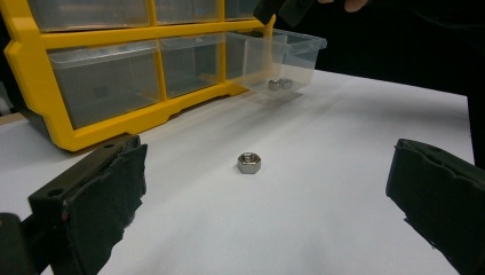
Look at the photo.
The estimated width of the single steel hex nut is 2 cm.
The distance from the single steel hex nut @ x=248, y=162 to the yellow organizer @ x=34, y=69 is 21 cm.
